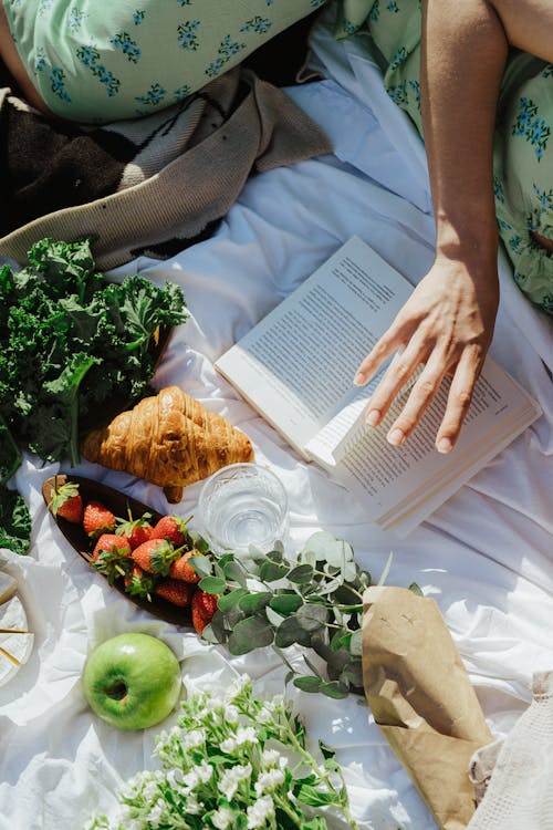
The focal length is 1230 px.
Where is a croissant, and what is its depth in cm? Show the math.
Position in the image: (167, 442)
Endpoints: (83, 442), (249, 442)
Span in pixels = 249 - 83 = 166 px
Real span ≈ 13.9 cm
Distance = focal length * real span / span in pixels = 1230 * 13.9 / 166 = 103.0 cm
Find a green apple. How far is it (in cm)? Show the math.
Position in the image: (132, 681)
Endpoints: (83, 683), (180, 680)
Span in pixels = sqrt((180 - 83)^2 + (683 - 680)^2) = 97 px
Real span ≈ 7.9 cm
Distance = focal length * real span / span in pixels = 1230 * 7.9 / 97 = 100.2 cm
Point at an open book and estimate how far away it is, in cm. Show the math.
Position in the image: (333, 407)
Endpoints: (273, 310), (466, 480)
Span in pixels = sqrt((466 - 273)^2 + (480 - 310)^2) = 257 px
Real span ≈ 22.7 cm
Distance = focal length * real span / span in pixels = 1230 * 22.7 / 257 = 108.6 cm
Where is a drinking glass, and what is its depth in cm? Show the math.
Position in the image: (243, 508)
Endpoints: (204, 532), (282, 485)
Span in pixels = sqrt((282 - 204)^2 + (532 - 485)^2) = 91 px
Real span ≈ 7.9 cm
Distance = focal length * real span / span in pixels = 1230 * 7.9 / 91 = 106.8 cm
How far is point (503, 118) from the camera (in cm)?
101.6
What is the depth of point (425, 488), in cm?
105.1
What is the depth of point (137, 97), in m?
1.109
